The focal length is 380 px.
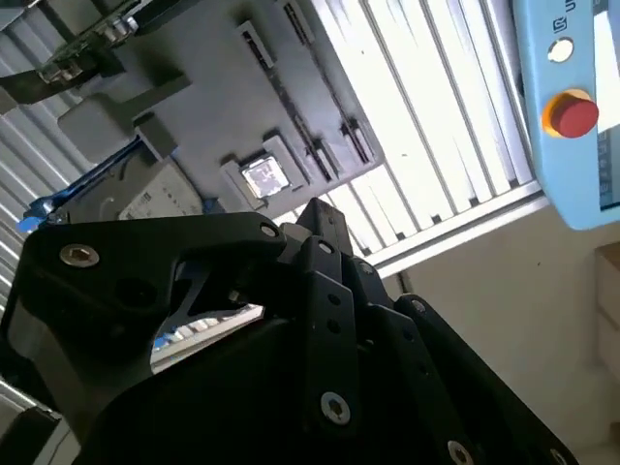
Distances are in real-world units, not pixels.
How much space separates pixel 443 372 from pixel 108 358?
7.6cm

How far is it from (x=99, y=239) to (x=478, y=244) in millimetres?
1431

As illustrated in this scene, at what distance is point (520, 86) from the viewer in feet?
1.058

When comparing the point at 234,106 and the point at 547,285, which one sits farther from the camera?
the point at 547,285

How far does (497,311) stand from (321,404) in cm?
166.4

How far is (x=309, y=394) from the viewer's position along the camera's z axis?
2.45 inches

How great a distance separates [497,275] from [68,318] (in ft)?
5.115

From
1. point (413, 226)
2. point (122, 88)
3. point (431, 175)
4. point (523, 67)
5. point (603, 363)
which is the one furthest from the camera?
point (603, 363)

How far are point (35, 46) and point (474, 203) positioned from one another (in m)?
0.418

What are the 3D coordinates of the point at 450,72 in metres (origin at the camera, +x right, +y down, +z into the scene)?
(0.119, -0.134, 0.319)

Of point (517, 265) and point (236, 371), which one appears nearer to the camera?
point (236, 371)

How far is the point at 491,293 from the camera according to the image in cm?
146.8

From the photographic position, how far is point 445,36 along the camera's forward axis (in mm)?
305

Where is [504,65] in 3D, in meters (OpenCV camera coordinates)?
(0.162, -0.138, 0.315)

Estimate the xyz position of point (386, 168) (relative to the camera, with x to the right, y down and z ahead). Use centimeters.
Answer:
(7.3, -6.1, 36.4)

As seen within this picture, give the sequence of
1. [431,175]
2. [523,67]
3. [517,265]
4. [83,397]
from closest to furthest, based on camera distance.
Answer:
1. [83,397]
2. [523,67]
3. [431,175]
4. [517,265]

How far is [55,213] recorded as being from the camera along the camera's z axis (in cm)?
22.0

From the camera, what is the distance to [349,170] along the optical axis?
0.355 m

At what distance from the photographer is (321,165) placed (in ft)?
1.111

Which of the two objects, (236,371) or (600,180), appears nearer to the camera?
(236,371)

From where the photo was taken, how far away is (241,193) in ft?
1.183

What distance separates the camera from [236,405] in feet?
0.209

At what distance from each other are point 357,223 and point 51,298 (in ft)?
1.130
